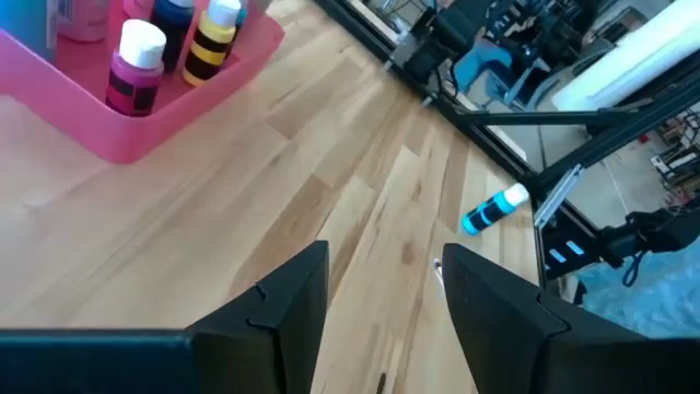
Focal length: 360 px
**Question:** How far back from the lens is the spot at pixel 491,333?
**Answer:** Approx. 0.074m

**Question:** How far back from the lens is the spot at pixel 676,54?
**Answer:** Approx. 4.309m

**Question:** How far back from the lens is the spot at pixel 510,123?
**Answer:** Approx. 0.708m

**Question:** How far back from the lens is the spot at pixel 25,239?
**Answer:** Approx. 0.228m

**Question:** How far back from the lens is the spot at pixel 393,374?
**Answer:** Approx. 0.330m

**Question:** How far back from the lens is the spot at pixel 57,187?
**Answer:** Approx. 0.255m

